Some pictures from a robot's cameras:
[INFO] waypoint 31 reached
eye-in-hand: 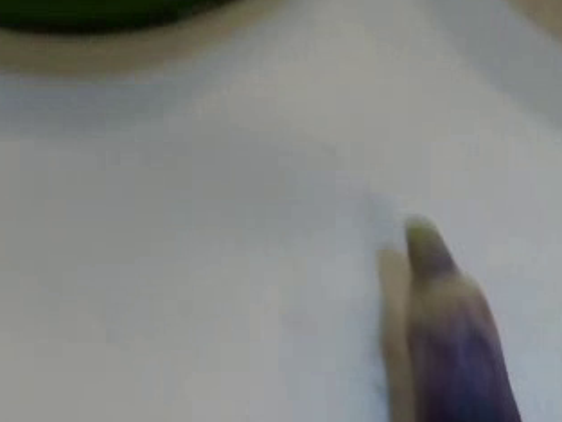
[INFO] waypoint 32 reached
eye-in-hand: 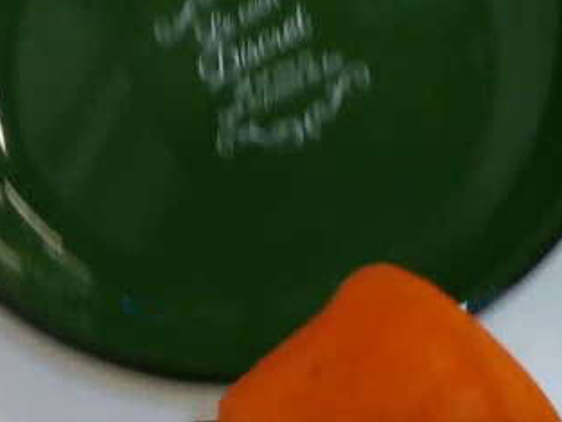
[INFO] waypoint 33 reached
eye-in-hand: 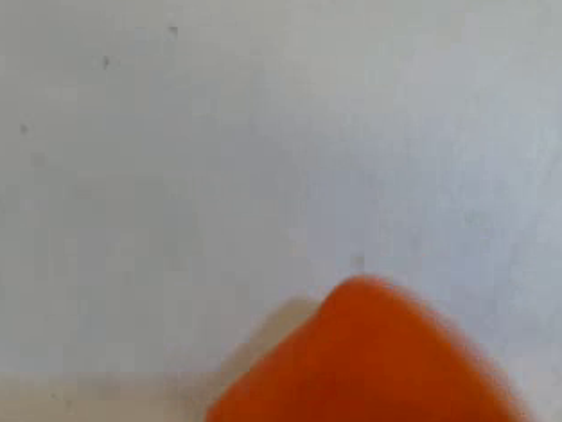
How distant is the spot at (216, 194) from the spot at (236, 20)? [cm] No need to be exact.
roughly 4 cm
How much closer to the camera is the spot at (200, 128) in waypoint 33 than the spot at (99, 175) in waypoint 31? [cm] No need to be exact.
11 cm
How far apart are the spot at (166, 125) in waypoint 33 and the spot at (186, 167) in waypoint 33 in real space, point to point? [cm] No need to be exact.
roughly 1 cm
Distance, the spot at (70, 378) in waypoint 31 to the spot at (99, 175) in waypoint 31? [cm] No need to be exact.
roughly 7 cm
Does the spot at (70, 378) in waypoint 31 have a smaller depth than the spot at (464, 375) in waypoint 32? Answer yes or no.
no
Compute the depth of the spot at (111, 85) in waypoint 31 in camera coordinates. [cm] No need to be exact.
roughly 36 cm
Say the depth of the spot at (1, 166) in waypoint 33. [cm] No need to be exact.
roughly 24 cm
